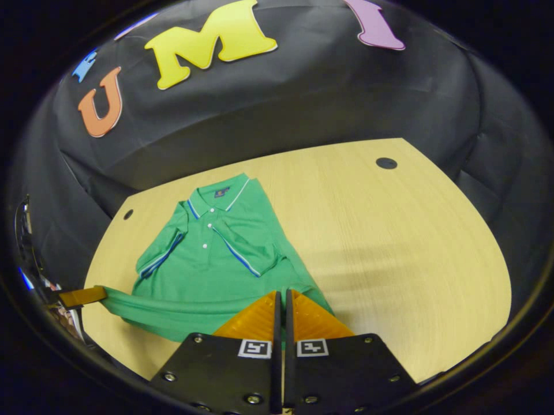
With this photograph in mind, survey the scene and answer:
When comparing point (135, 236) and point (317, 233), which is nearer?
point (317, 233)

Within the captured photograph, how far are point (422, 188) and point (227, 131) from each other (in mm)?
539

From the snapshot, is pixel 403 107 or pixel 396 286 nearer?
pixel 396 286

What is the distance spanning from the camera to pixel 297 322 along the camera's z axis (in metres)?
0.089

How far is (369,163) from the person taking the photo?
0.427 meters

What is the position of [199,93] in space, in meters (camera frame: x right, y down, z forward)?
(-0.216, -0.361, 0.390)

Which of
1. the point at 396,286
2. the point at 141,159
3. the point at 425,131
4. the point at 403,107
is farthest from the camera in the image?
the point at 141,159

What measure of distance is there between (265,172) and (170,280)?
38.6 cm

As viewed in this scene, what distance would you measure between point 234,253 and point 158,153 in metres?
0.511

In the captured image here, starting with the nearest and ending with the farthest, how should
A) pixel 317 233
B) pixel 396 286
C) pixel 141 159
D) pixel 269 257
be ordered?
1. pixel 396 286
2. pixel 269 257
3. pixel 317 233
4. pixel 141 159

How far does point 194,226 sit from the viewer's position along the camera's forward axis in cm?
39.7

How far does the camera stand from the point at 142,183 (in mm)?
631

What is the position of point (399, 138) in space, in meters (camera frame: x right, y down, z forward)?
(0.414, -0.273, 0.488)

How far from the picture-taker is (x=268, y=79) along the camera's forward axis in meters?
0.367

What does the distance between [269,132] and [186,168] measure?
325 mm

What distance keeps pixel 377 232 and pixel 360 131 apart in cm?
38.9

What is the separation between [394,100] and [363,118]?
0.132 meters

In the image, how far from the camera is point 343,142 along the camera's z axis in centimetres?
52.6

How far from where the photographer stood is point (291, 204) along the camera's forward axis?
0.384 m

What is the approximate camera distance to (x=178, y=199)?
52.0cm

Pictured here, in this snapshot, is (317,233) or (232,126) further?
(232,126)

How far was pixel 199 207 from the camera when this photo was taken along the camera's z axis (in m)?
0.443

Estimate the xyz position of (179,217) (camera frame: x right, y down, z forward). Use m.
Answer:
(-0.250, 0.026, 0.427)
